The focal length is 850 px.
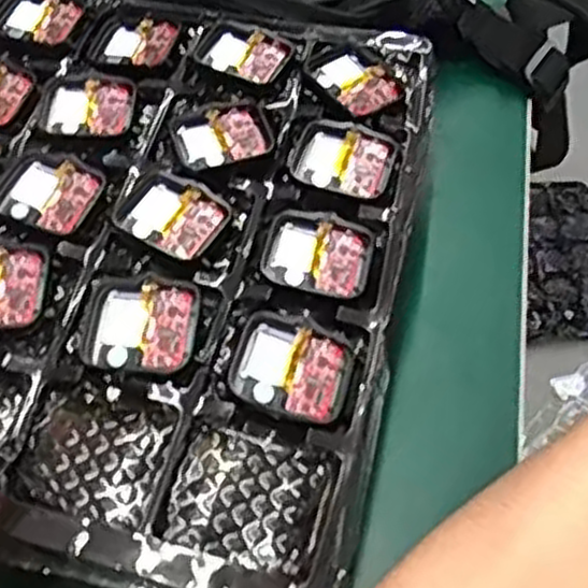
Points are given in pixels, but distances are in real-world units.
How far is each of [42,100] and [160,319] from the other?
0.435 ft

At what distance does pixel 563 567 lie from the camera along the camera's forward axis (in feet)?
0.953

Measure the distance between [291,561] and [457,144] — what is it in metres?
0.261

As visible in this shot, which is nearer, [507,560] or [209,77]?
[507,560]

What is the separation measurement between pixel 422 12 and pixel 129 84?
0.174 metres

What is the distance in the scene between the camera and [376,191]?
1.170 ft

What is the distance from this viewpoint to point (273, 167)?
1.188 feet

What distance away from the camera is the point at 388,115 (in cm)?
37.3

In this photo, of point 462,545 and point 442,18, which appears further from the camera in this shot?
point 442,18

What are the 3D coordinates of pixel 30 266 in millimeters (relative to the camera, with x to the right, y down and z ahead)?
(-104, -11, 334)

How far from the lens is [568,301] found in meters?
1.219

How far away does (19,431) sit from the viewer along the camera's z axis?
30.5cm

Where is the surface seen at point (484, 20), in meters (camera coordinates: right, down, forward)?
(0.108, -0.155, 0.470)

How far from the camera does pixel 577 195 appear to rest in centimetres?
129.6

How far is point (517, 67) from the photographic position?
1.542 ft

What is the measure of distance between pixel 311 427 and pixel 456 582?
0.220 feet

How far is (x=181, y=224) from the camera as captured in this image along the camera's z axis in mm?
347

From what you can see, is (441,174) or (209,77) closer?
(209,77)

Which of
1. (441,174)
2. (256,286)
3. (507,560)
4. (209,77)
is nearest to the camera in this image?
(507,560)

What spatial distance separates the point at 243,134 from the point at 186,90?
4.0 cm

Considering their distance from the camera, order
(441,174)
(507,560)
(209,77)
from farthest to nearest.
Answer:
(441,174), (209,77), (507,560)

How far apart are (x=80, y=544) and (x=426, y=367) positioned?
6.89 inches

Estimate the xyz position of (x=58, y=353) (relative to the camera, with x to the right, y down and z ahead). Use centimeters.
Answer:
(-8.8, 2.1, 31.9)
